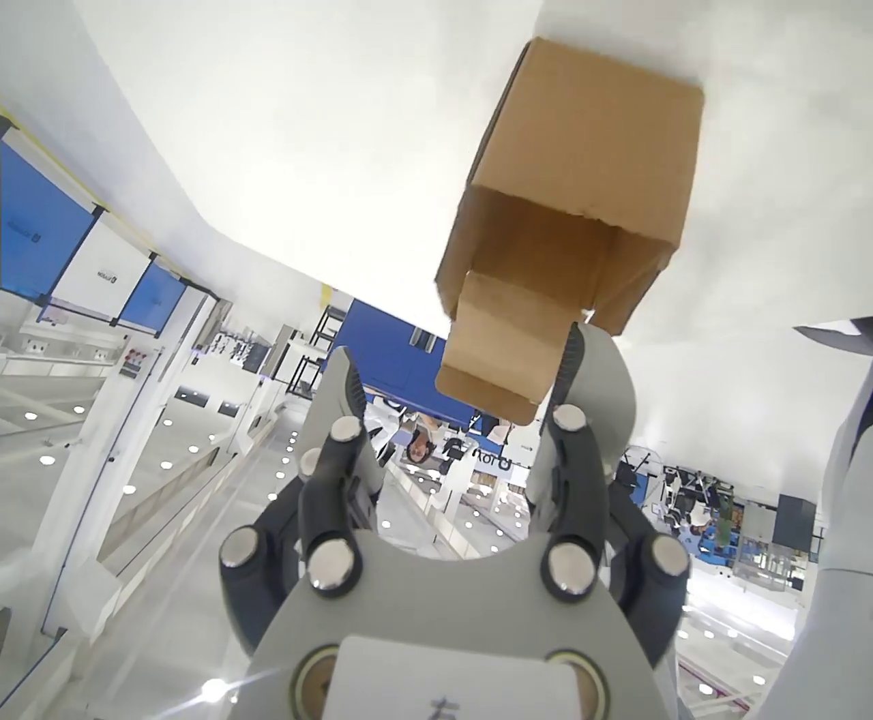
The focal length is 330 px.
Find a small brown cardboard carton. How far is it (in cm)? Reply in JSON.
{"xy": [601, 157], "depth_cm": 12.4}
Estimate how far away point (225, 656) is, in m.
3.138
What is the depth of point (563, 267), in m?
0.192
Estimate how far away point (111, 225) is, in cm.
329.5
